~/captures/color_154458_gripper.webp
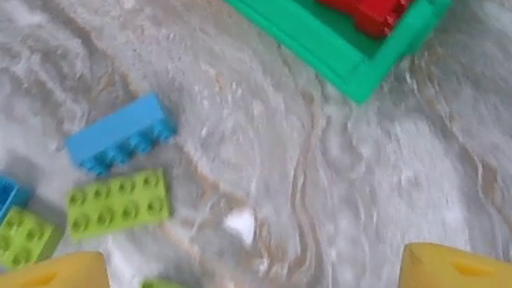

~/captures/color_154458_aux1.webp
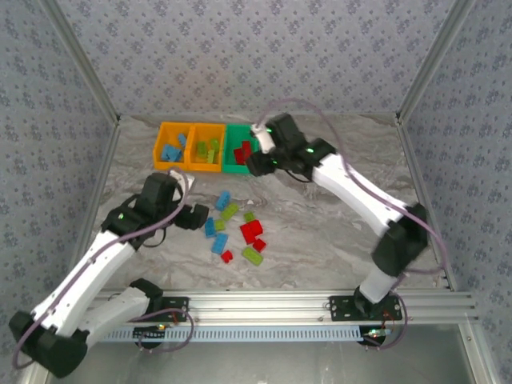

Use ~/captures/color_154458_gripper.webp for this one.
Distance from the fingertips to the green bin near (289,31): 25 centimetres.
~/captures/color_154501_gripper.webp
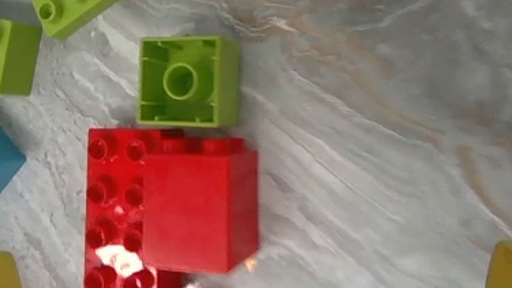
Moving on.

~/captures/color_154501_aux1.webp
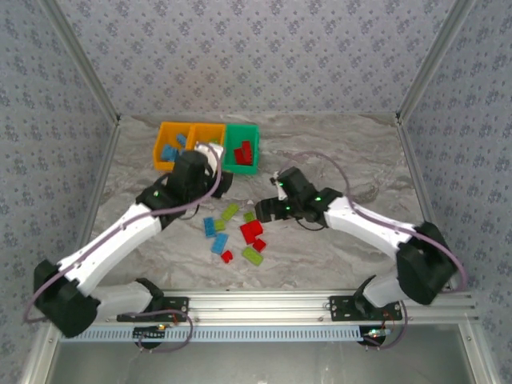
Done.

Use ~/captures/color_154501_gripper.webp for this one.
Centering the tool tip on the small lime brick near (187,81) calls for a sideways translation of 2 centimetres left.
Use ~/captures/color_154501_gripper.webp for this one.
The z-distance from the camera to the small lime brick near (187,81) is 20 centimetres.
